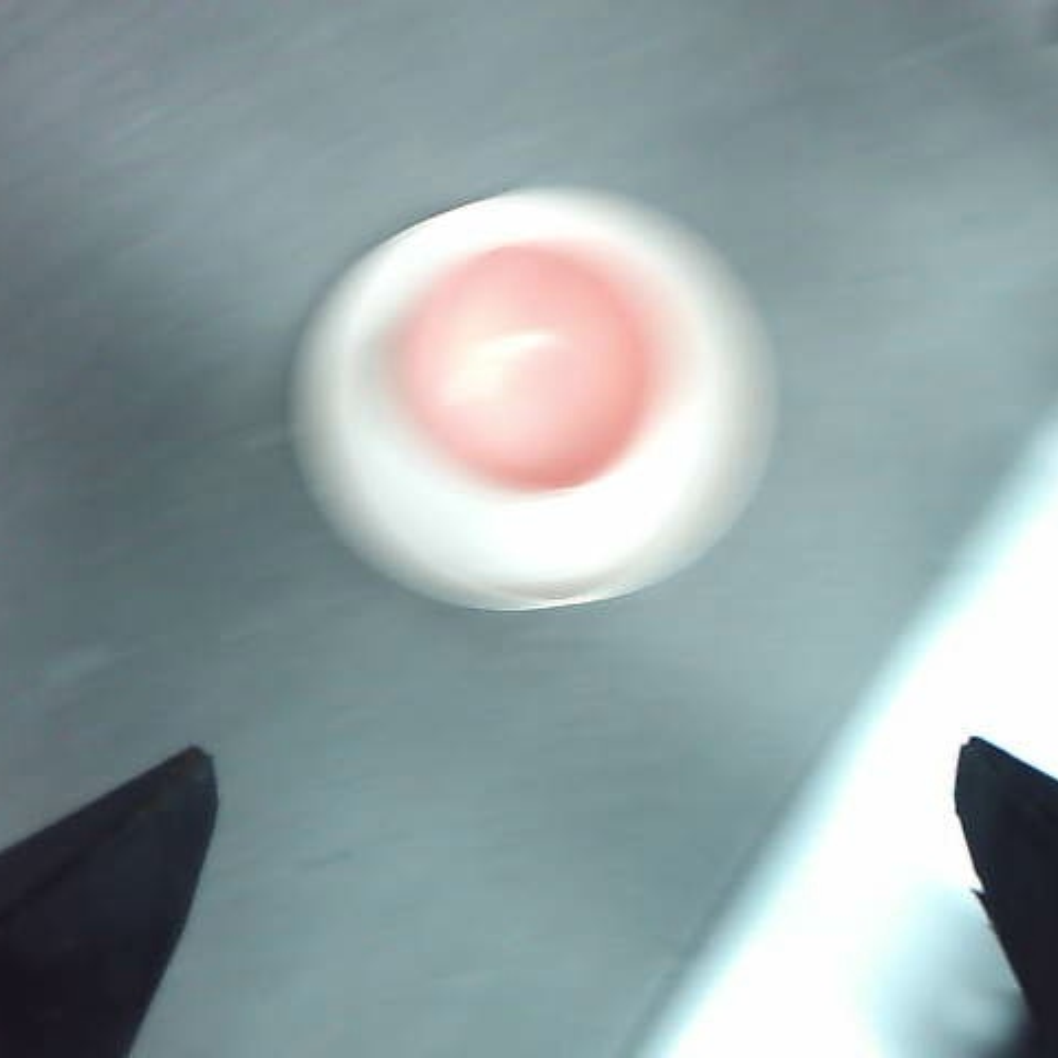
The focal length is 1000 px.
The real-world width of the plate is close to 23.0cm.
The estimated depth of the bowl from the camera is 48.2cm.
